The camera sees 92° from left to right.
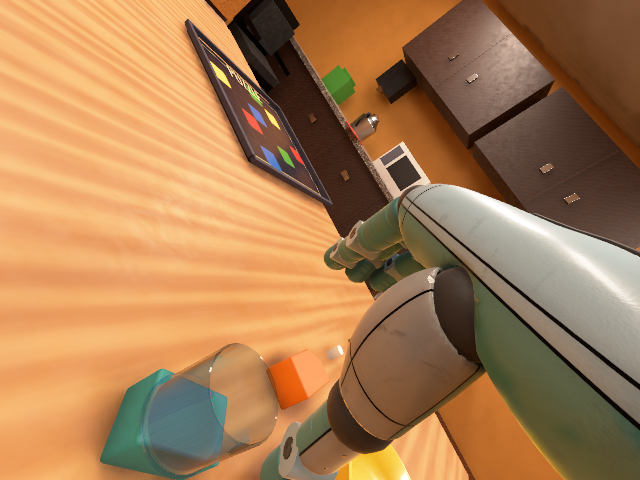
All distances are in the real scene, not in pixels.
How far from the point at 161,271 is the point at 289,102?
390.6cm

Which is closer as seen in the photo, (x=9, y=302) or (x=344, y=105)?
(x=9, y=302)

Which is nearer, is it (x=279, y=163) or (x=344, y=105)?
(x=279, y=163)

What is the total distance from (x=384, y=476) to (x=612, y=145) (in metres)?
3.760

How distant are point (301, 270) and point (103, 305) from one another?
48.4 cm

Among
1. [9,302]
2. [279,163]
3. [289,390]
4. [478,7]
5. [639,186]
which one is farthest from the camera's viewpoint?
[478,7]

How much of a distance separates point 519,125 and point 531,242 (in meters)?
3.832

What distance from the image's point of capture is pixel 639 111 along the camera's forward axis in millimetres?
2929

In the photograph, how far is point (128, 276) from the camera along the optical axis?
0.349 meters

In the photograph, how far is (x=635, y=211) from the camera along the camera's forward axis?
2.720 m

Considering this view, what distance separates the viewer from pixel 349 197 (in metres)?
3.422

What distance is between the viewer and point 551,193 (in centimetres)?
298.0

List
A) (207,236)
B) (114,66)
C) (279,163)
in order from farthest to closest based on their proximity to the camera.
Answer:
(279,163) → (114,66) → (207,236)

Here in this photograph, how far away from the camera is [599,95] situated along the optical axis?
10.716ft

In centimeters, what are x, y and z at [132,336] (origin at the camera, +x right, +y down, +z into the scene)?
(-19.0, 9.8, 31.6)

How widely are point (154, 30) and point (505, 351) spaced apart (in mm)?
1021

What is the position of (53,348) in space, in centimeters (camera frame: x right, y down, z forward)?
(-21.8, 8.9, 25.5)

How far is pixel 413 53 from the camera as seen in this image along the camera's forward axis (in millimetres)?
3676

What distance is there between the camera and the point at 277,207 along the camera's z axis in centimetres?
85.2

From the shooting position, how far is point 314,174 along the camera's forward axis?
4.546ft

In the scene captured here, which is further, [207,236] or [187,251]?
[207,236]

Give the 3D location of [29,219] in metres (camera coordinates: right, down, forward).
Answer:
(-0.273, -0.019, 0.293)

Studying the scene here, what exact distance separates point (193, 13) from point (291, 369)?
138.1 centimetres
